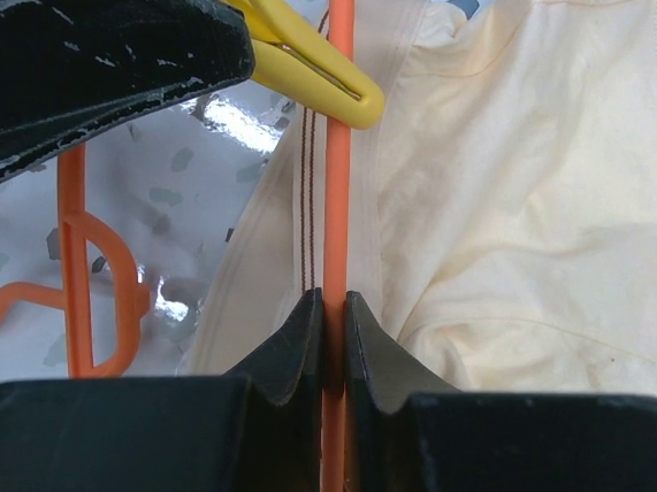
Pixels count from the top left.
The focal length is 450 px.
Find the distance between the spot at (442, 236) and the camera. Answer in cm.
16.1 cm
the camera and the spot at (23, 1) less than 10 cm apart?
yes
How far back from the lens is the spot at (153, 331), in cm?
18.6 cm
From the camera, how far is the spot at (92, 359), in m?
0.169 m
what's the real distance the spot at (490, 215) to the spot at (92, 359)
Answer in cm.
16.1 cm
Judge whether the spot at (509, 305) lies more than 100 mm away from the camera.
yes
